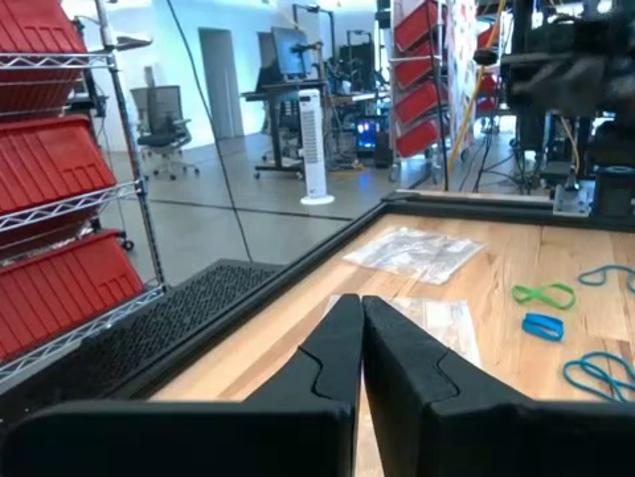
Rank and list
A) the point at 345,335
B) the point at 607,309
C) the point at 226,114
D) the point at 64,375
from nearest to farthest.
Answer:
the point at 345,335, the point at 607,309, the point at 64,375, the point at 226,114

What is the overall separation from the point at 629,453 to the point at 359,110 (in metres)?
5.35

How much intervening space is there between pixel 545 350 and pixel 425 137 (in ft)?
12.52

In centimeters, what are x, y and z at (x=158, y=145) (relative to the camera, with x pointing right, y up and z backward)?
(-196.8, 115.4, -532.2)

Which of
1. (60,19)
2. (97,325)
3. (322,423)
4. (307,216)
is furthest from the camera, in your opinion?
(307,216)

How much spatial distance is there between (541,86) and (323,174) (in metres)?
3.23

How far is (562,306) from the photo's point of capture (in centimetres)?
45.3

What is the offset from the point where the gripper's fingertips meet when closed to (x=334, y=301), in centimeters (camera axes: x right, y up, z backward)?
(0.8, -5.4, -39.8)

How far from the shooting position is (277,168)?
15.752ft

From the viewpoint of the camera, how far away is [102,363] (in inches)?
26.66

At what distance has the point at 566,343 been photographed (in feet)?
1.28

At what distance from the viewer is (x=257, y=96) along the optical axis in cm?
439.7

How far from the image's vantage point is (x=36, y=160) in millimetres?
1061

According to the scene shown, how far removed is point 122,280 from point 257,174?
3.88 meters

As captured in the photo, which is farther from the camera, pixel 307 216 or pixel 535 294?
pixel 307 216

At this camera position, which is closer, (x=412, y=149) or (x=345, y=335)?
(x=345, y=335)

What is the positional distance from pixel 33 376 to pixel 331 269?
49.1cm

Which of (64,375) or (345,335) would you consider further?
(64,375)

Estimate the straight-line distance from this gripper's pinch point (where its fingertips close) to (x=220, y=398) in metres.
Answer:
0.29

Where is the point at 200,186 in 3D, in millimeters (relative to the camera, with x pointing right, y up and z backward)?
(-1294, 579, -4771)

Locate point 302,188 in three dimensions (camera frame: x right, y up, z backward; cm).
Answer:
(-14.9, 49.2, -426.6)

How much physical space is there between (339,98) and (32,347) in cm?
435.2

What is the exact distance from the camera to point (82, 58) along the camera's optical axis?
3.461 ft

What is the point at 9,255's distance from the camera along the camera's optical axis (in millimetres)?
1096

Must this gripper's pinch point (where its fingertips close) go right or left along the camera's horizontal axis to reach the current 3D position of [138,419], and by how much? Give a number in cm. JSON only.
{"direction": "left", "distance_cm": 2.6}

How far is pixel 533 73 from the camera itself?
53.0 centimetres

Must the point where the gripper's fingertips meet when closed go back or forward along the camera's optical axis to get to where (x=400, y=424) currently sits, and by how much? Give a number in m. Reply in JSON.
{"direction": "back", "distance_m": 0.038}
